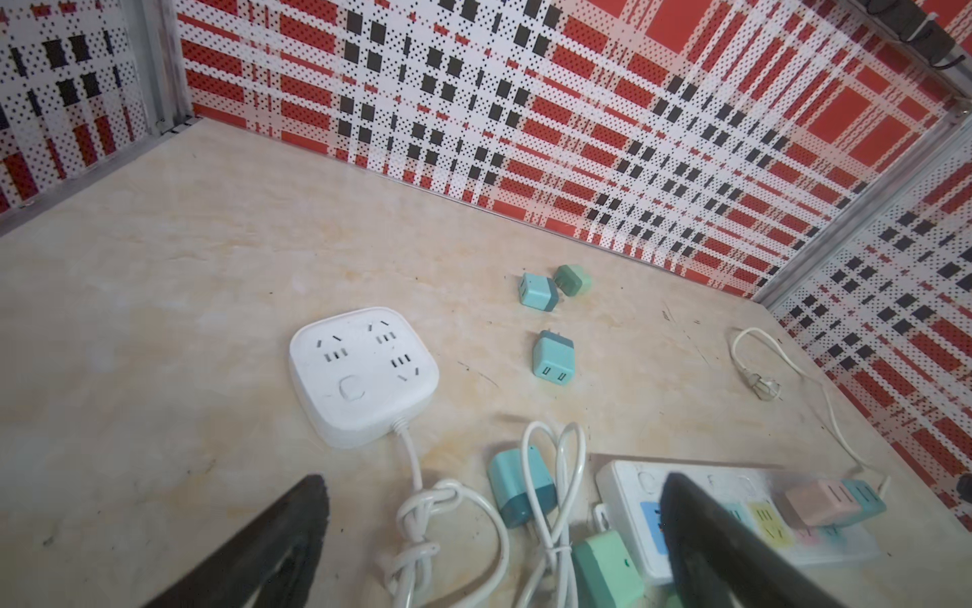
Query: In the direction the fingers point, how far is the white socket block at pixel column 363, row 373 ahead of the jaws (inches)?
Result: Only counting the approach direction, the white socket block at pixel column 363, row 373 is forward of the fingertip plane by 5.9 inches.
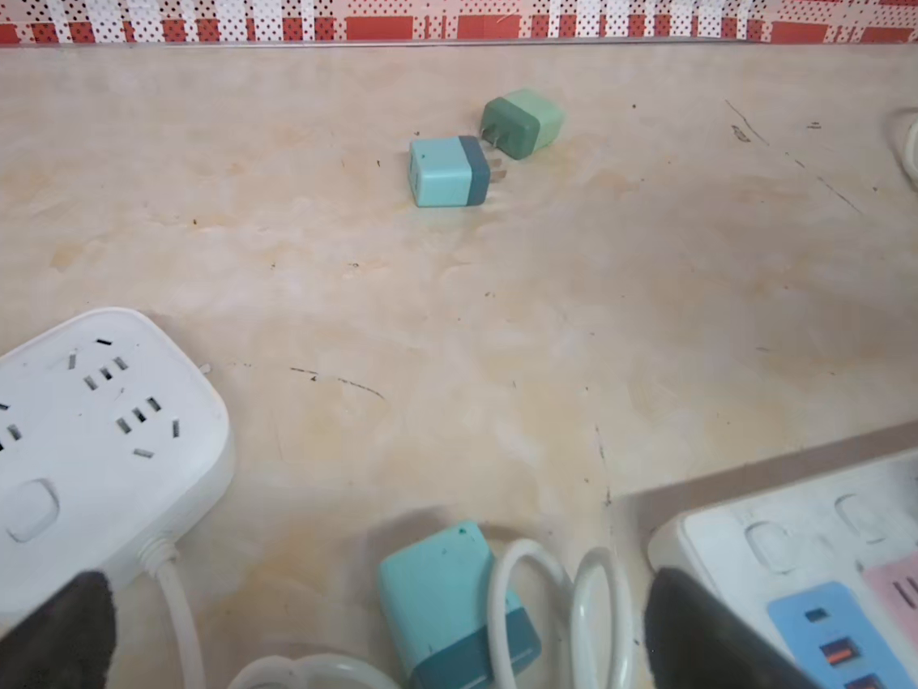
Query: In the direction the fingers point, how far is the blue plug at pixel column 457, row 622 ahead of the jaws (inches)?
Result: Only counting the approach direction, the blue plug at pixel column 457, row 622 is forward of the fingertip plane by 2.0 inches.
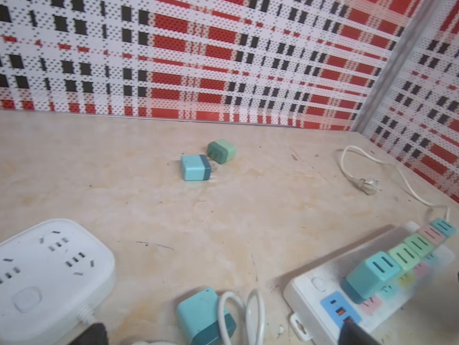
Query: In the direction the fingers point, how far is the loose teal plug at pixel column 204, row 322 ahead of the jaws (inches)?
Result: Only counting the approach direction, the loose teal plug at pixel column 204, row 322 is forward of the fingertip plane by 3.3 inches.
